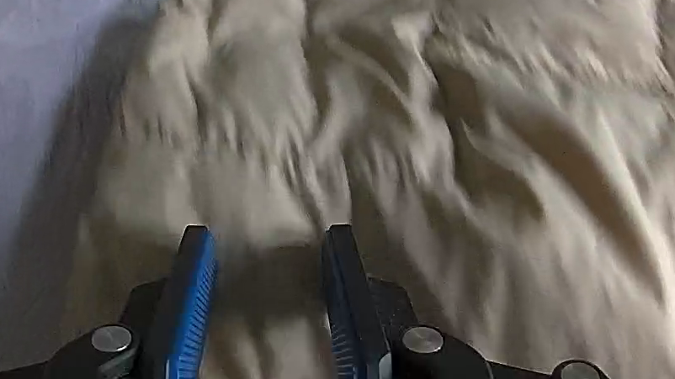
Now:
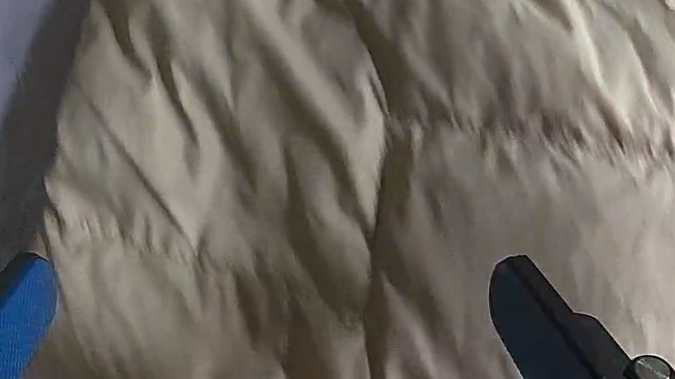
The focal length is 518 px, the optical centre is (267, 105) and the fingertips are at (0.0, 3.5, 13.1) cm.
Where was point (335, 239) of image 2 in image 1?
out of view
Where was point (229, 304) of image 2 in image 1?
out of view
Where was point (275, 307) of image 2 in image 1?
out of view
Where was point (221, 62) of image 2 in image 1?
[251, 353]
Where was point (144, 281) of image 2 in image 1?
out of view
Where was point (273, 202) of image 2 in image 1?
out of view
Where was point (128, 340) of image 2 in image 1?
out of view
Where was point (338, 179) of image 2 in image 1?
out of view
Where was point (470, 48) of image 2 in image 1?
[552, 347]
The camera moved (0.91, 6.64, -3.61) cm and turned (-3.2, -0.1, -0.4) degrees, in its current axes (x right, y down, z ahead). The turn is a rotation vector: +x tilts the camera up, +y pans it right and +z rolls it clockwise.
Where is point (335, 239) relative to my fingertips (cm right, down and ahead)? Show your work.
Same point in image 1: out of view, so can't triangulate
Depth by eye ≈ 14.2 cm
Right of the camera = (x - centre x) * depth / focal length = (335 - 267) * 14.2 / 518 = 1.9 cm
Down from the camera = (y - centre y) * depth / focal length = (239 - 105) * 14.2 / 518 = 3.7 cm
From the fingertips = (right, down, depth) - fingertips = (1.9, 3.7, 14.2) - (0.0, 3.5, 13.1) = (1.9, 0.2, 1.1) cm
If I closed now, would that point be between the fingertips? maybe
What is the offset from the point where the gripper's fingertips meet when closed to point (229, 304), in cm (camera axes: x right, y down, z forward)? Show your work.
Same point in image 1: out of view, so can't triangulate
Depth by eye ≈ 14.4 cm
Right of the camera ≈ -1.1 cm
Down from the camera ≈ 5.9 cm
From the fingertips = (right, down, depth) - fingertips = (-1.1, 5.9, 14.4) - (0.0, 3.5, 13.1) = (-1.1, 2.4, 1.3) cm
If I closed now, would that point be between the fingertips? no
